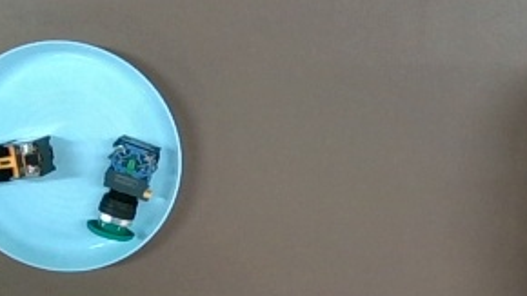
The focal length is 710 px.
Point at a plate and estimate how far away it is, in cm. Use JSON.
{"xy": [69, 91], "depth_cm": 56.1}
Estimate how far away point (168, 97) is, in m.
0.567
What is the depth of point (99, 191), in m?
0.576
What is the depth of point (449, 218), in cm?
59.1
